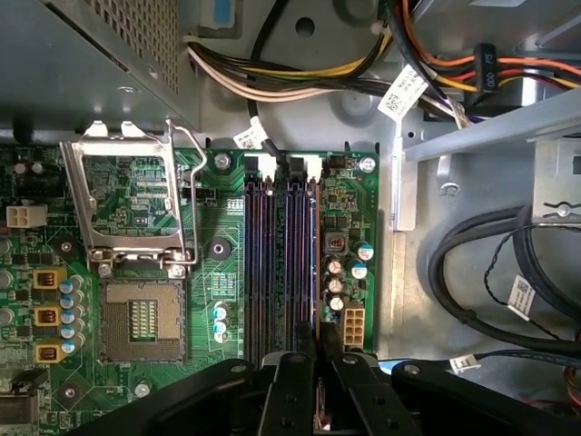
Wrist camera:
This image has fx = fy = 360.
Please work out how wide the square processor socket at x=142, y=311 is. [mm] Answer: 40 millimeters
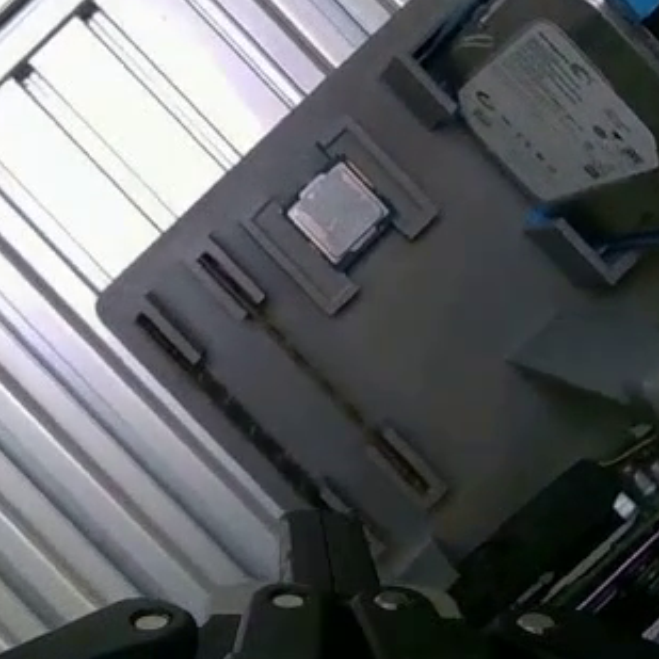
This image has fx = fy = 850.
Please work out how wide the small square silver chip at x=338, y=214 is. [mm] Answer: 33 millimeters
